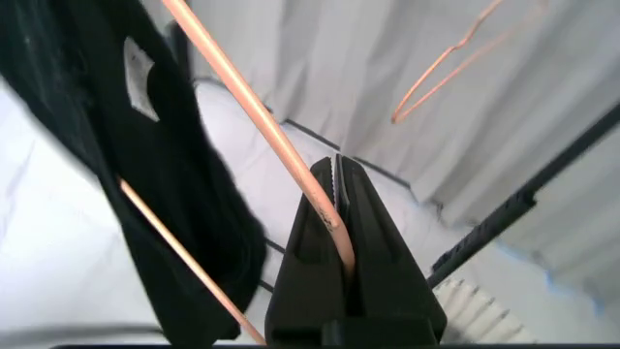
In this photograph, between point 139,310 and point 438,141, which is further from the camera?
point 438,141

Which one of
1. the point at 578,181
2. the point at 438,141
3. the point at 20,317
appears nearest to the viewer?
the point at 20,317

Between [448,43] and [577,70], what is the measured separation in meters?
0.37

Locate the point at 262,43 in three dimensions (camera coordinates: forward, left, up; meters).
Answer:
(1.439, 0.204, 0.610)

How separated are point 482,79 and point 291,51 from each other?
0.78 meters

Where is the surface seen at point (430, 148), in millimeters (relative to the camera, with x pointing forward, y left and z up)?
(1326, -522, 116)

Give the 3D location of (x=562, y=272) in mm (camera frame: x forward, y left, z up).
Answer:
(1257, -1034, -389)

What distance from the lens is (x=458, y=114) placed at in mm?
1179

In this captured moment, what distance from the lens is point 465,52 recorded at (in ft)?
3.43

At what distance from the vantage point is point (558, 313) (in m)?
1.21

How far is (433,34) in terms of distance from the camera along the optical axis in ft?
3.49

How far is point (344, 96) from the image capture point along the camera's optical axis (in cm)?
140.4

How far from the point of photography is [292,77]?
4.791ft

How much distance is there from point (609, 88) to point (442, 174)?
57.1 cm

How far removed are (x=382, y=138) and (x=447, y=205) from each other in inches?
15.88

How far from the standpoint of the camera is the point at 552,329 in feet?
3.82

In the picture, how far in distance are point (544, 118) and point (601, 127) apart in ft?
2.17

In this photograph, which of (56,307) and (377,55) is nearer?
(56,307)

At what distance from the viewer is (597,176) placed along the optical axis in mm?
1018

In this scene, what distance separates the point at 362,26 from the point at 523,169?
2.520 feet

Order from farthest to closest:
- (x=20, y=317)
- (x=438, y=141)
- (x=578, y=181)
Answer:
(x=438, y=141)
(x=578, y=181)
(x=20, y=317)

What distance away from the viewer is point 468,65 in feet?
3.49

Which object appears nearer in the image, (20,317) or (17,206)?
(20,317)
